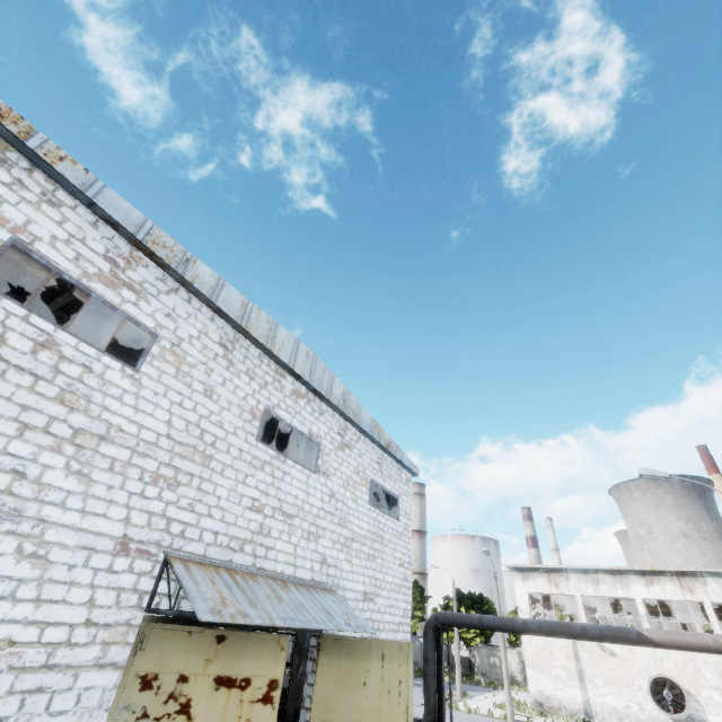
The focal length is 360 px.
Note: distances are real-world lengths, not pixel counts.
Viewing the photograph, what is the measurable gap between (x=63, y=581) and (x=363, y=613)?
9.70 metres

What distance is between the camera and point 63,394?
20.8 ft

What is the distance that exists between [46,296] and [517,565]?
37.9 metres

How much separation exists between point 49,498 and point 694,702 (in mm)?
38513

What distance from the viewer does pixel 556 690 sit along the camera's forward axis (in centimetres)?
2738

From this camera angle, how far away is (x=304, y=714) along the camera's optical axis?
9.45 meters

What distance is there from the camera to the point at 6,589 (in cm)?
519

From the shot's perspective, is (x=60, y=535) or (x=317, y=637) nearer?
(x=60, y=535)

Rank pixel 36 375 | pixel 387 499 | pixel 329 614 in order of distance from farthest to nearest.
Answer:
1. pixel 387 499
2. pixel 329 614
3. pixel 36 375

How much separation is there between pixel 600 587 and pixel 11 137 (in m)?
41.0

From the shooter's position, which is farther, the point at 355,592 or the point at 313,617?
the point at 355,592

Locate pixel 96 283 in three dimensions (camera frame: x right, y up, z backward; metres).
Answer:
(-5.32, 1.55, -7.25)

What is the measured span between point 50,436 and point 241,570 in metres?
5.04

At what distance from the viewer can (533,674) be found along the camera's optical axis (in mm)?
28531

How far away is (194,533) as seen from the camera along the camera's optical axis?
7.82 metres

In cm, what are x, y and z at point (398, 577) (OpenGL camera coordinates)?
(158, -901, -1506)

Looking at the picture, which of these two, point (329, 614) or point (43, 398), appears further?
point (329, 614)

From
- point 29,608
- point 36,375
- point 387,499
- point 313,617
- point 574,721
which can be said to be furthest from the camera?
point 574,721

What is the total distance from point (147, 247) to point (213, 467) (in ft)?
17.3

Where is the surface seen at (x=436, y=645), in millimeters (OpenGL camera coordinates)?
(3620, -13747, -17422)

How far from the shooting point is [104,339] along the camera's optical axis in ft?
36.9

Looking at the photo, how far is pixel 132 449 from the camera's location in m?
7.12

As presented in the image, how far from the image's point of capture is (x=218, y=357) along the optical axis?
9.50 metres
